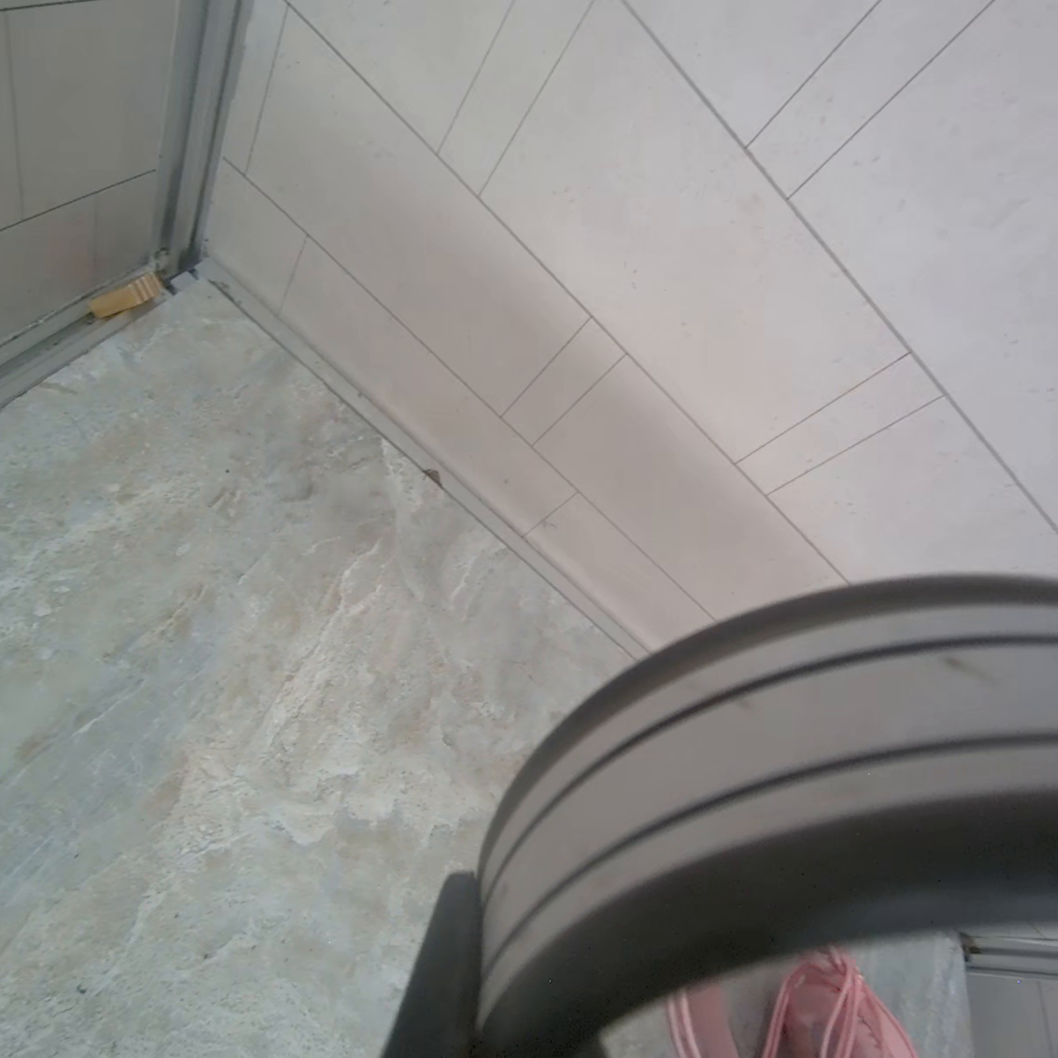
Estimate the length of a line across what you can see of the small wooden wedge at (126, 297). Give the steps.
Real size ≈ 5.9 cm
Opposite edges: (91, 315), (160, 280)
Size in the image = sqrt((160 - 91)^2 + (315 - 280)^2) = 77 px
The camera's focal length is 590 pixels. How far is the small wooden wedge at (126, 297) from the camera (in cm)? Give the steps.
Depth = focal length * real size / size in the image = 590 * 5.9 / 77 = 45.2 cm
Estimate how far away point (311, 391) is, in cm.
51.9
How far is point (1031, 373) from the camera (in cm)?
35.8
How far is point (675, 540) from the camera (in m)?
0.553
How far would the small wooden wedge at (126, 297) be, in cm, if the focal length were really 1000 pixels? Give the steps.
Depth = focal length * real size / size in the image = 1000 * 5.9 / 77 = 76.6 cm
